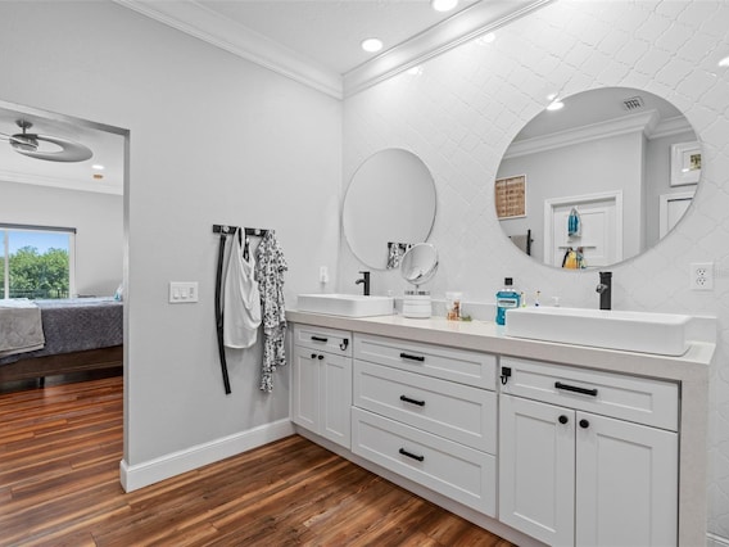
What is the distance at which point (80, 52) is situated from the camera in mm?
1987

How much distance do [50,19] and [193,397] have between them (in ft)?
7.03

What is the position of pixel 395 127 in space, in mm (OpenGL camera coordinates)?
(227, 1072, -2949)

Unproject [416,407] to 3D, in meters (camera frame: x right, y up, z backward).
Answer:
(0.27, -0.71, -2.12)

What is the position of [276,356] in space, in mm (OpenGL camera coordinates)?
(-621, -581, -2777)

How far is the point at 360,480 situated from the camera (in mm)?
2333

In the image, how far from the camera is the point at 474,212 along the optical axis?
98.7 inches

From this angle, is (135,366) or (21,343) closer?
(135,366)

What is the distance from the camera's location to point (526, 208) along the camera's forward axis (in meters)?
2.31

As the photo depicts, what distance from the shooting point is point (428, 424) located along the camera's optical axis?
6.77 ft

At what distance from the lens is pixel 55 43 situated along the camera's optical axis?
191 centimetres

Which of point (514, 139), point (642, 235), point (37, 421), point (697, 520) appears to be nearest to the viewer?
point (697, 520)

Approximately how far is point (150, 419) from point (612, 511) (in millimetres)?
2260

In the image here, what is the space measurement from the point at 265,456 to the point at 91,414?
1836 millimetres

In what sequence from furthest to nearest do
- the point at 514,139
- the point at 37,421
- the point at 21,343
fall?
the point at 21,343
the point at 37,421
the point at 514,139

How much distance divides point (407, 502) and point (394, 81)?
275 cm

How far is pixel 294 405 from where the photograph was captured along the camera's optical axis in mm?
2884

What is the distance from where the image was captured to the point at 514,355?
1.75 meters

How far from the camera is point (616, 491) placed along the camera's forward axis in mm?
1499

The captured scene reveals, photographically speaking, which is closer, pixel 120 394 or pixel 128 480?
pixel 128 480

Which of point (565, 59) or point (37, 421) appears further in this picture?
point (37, 421)

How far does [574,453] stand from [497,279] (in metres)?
1.05

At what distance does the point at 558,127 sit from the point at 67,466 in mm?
3523
